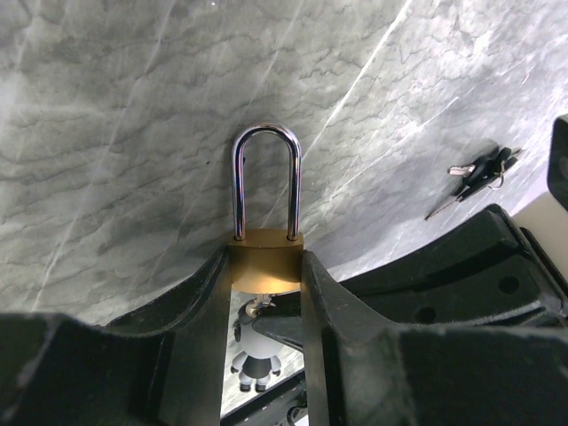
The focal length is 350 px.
**Check if the padlock at x=266, y=260 is closer to camera than the surface at x=412, y=306.**
Yep.

**The shackle at x=264, y=177 from the padlock at x=266, y=260, distance? Answer in a sentence.**
Going straight from the shackle at x=264, y=177 to the padlock at x=266, y=260 covers 3.3 cm.

**Which is nearer to us in this shot, the surface at x=437, y=206 or the surface at x=219, y=264? Answer in a sentence.**
Between the surface at x=437, y=206 and the surface at x=219, y=264, the lens is nearest to the surface at x=219, y=264.

**what is distance of the surface at x=519, y=287 to the camera
Answer in a sentence.**
By my estimate, the surface at x=519, y=287 is 12.9 cm from the camera.

**What distance is the shackle at x=264, y=177 from the camera at? Answer in a sentence.**
The shackle at x=264, y=177 lies at roughly 13.7 cm from the camera.

**Q: distance between the surface at x=519, y=287 and the surface at x=365, y=130? Answer in a sentence.**
A straight line from the surface at x=519, y=287 to the surface at x=365, y=130 would be 8.9 cm long.

**Determine whether the surface at x=558, y=167 is located at a distance greater than 6 cm from the camera.**
Yep.

**How far does the surface at x=370, y=160 lie from the point of view of this shot? Tell me briefly.**
The depth of the surface at x=370, y=160 is 17.7 cm.

